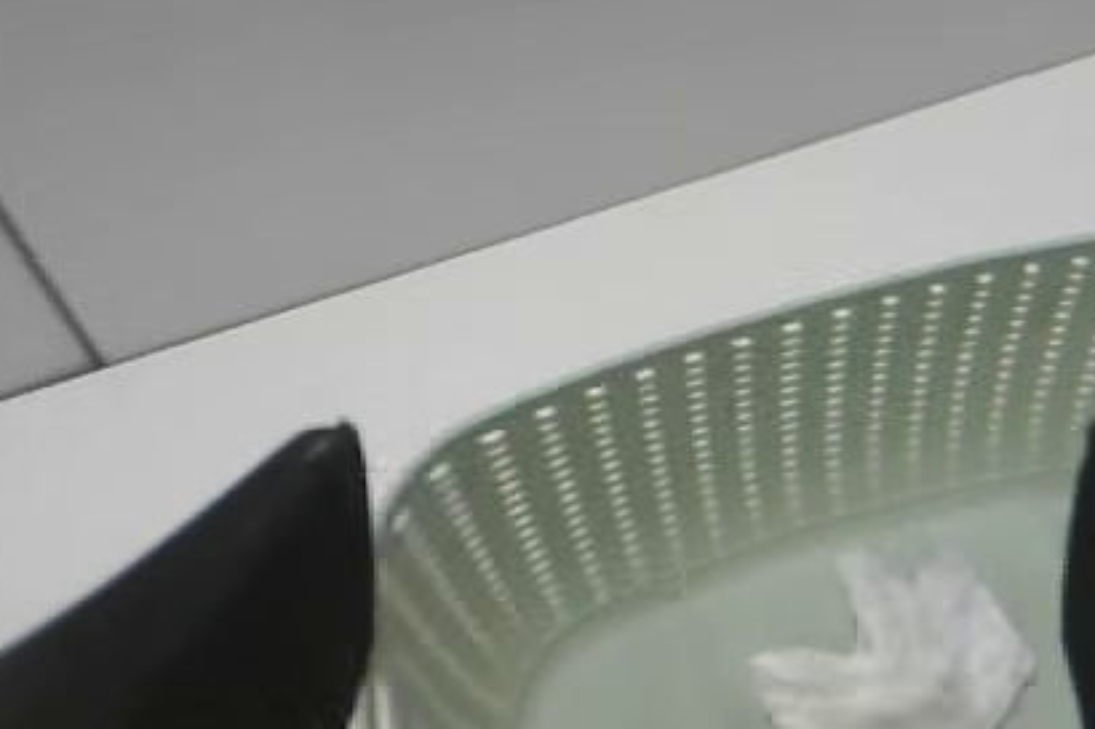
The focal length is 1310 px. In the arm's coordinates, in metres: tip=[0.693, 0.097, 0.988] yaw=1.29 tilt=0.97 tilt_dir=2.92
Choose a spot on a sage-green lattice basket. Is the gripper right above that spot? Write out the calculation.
Sage-green lattice basket: at (554, 596)
Where the gripper would land: below the image
Error right in the image: about -0.057 m
Error up in the image: about 0.064 m
Image right, in the arm's axes = (cos(yaw), sin(yaw)) = (cos(1.29), sin(1.29)) = (0.277, 0.961)
Image up, in the arm's axes = (-sin(yaw), cos(yaw)) = (-0.961, 0.277)
Move = error right * image right + error up * image up = -0.057 * (0.277, 0.961) + 0.064 * (-0.961, 0.277) = (-0.077, -0.037) m
Target = tip + move = (0.693, 0.097) + (-0.077, -0.037) = (0.616, 0.060) m
Distance to move = sqrt((-0.077)^2 + (-0.037)^2) = 0.085 m
Lined up (within 0.02 m)? 0.085 >= 0.02, so no
